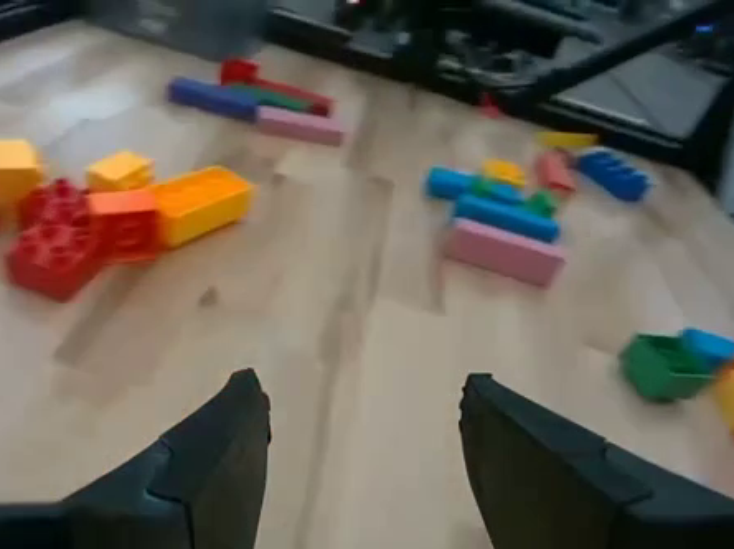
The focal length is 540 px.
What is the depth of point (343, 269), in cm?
32.3
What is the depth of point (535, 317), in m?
0.332
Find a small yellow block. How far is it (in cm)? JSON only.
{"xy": [121, 173], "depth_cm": 28.6}
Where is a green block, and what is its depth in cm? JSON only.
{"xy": [667, 373], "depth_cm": 28.2}
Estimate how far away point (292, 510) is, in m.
0.200
